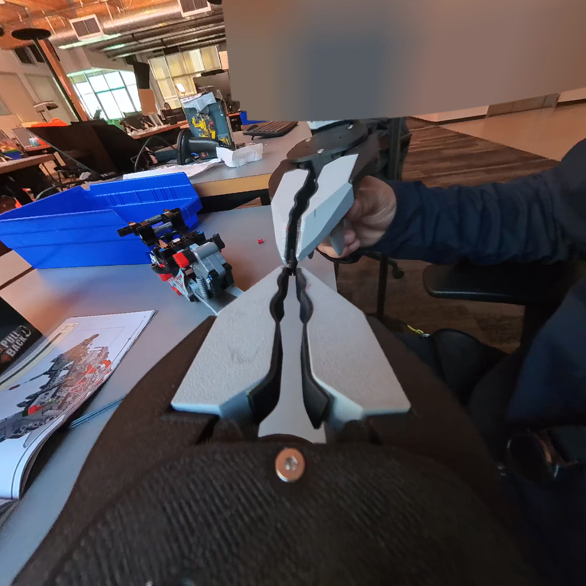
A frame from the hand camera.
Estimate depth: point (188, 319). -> It's 299 millimetres away.
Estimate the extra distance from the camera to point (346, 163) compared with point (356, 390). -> Approximately 112 millimetres.
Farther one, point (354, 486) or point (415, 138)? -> The more distant is point (415, 138).
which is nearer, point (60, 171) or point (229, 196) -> Point (229, 196) is closer to the camera.
